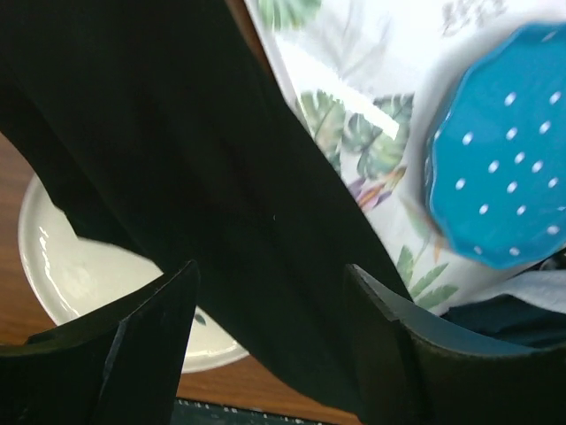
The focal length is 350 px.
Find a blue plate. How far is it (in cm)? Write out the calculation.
Pixel: (495, 159)
Endpoints: (494, 48), (494, 267)
Span in the image = 267 - 48 = 219 px
Physical span ≈ 17.8 cm
Distance = focal length · physical span / span in the image = 350 · 17.8 / 219 = 28.4 cm
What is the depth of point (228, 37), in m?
0.214
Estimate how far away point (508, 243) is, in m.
0.309
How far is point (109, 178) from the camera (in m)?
0.214
